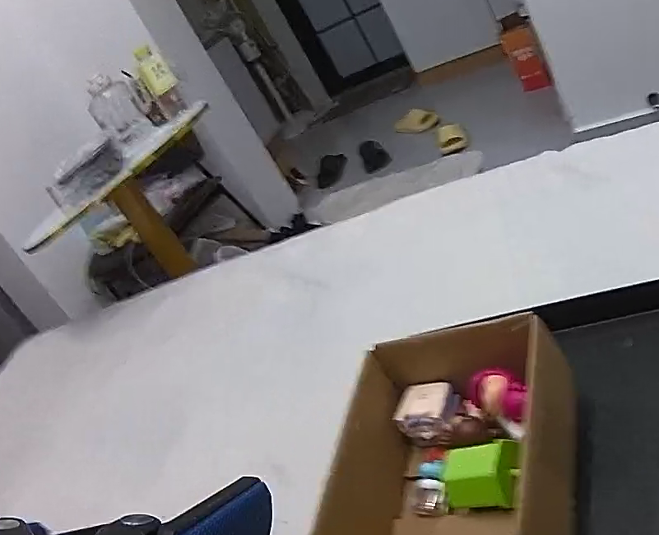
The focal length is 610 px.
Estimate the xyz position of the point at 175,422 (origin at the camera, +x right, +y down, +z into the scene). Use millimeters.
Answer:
(-224, 211, 828)

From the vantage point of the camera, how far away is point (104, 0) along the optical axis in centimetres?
189.8

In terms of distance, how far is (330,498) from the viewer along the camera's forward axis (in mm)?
435

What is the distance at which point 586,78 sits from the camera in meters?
1.65

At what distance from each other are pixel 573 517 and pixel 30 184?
6.619ft

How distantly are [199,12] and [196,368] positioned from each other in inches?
117.89

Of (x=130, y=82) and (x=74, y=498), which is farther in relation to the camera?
(x=130, y=82)

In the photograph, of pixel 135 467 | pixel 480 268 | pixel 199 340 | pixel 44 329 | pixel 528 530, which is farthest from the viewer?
pixel 44 329

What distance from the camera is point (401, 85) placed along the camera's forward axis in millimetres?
3242

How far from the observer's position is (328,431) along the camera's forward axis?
2.084 ft

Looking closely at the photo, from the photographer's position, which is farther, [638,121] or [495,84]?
[495,84]

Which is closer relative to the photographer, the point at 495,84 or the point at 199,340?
the point at 199,340

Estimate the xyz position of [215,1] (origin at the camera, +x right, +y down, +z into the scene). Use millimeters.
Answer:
(-750, -1593, 3401)

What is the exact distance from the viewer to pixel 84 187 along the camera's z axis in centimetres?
123.1

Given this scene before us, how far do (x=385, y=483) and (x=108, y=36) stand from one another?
2.00 meters

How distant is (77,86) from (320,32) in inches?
72.68

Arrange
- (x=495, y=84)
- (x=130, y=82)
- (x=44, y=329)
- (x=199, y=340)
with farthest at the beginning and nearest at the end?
1. (x=495, y=84)
2. (x=44, y=329)
3. (x=130, y=82)
4. (x=199, y=340)

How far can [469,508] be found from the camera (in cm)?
44.3

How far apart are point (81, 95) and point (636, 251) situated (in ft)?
6.90

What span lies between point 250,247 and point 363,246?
48.77 inches

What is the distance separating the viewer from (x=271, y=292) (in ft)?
3.20

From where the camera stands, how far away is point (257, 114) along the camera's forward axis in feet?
11.34

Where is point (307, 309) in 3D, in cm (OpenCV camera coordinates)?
(-3.2, 5.9, 86.8)
